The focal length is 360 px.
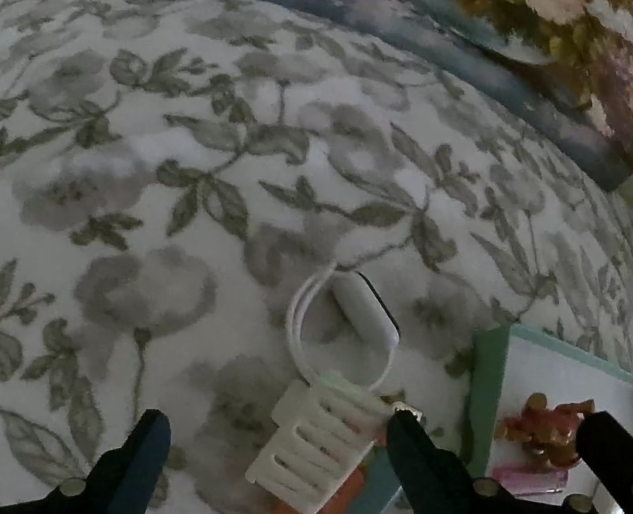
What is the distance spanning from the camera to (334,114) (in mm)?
233

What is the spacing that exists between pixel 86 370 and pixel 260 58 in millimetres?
234

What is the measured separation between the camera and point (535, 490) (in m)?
0.164

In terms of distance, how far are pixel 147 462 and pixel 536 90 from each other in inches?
16.92

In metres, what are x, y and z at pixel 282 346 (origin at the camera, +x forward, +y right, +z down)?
(0.163, -0.016, 0.042)

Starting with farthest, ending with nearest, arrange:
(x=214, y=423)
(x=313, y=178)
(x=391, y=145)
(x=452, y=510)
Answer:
(x=391, y=145) → (x=313, y=178) → (x=214, y=423) → (x=452, y=510)

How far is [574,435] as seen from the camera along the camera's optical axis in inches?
6.16

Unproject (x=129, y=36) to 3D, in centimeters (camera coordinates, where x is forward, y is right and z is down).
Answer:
(21.9, -13.7, -18.4)

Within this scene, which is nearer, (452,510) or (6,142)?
(452,510)

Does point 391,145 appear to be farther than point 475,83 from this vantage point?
No

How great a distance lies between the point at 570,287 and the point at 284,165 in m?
0.251

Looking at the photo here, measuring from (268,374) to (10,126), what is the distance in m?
0.231

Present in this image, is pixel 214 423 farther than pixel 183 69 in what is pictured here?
No

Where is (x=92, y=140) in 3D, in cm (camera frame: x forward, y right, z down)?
(17.4, -12.7, -7.5)

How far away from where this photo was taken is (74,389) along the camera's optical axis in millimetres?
125

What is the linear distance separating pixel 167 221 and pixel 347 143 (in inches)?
4.67

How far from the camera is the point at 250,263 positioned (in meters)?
0.174

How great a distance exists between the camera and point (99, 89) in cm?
19.1

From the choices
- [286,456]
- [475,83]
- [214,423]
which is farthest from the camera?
[475,83]

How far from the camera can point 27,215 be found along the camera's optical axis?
0.480 feet

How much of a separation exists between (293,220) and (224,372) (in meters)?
0.085

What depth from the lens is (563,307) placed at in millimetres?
239

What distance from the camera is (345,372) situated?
6.59 inches
